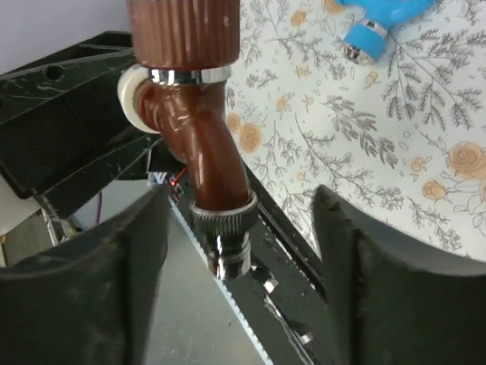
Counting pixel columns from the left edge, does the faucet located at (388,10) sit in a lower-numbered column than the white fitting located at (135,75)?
no
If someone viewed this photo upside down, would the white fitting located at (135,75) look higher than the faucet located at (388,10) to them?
yes
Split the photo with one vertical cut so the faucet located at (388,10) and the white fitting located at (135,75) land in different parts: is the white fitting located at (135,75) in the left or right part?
left
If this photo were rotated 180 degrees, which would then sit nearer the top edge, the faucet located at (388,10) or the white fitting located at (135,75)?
the white fitting
